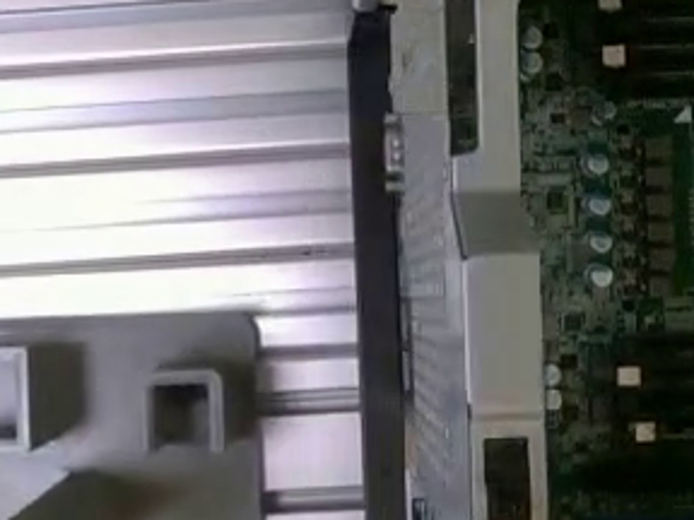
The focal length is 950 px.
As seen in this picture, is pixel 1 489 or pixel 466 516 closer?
pixel 466 516

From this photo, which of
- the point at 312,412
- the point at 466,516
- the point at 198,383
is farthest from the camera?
the point at 312,412

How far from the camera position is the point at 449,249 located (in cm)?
22.7

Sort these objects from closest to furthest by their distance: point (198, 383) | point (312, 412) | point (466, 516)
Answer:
point (466, 516), point (198, 383), point (312, 412)

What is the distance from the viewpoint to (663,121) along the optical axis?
1.201 feet

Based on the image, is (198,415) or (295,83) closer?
(198,415)

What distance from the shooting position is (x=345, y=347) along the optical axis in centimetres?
37.9

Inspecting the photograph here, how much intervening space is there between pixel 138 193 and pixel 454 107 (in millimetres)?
186

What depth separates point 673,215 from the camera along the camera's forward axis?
36.4cm

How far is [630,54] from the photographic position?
362 millimetres

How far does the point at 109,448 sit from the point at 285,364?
7.7 centimetres

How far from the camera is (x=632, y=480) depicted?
0.358 m

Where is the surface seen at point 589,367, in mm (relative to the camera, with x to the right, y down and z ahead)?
(90, 41, 360)

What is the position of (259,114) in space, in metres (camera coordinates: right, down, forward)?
(-0.035, -0.058, 0.382)

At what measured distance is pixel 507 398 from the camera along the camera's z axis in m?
0.207

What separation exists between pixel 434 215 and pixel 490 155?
3.0cm

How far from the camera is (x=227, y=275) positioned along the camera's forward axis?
14.89 inches

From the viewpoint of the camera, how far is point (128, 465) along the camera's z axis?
0.367m

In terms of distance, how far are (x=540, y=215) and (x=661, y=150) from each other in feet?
0.163

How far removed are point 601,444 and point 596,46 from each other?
5.81 inches

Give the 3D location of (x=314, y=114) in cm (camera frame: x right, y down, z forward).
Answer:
(-1.3, -5.8, 38.3)

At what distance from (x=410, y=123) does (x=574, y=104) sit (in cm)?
9.5
